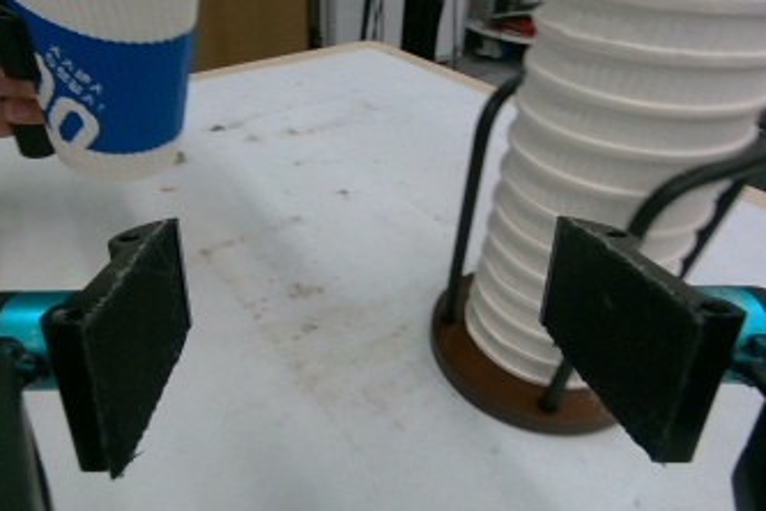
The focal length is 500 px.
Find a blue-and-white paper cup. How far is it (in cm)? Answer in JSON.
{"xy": [111, 47], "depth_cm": 18.4}
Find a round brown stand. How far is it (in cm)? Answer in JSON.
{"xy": [504, 397], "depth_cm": 22.3}
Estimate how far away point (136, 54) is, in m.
0.19
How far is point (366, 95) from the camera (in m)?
0.54
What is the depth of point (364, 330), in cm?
27.0
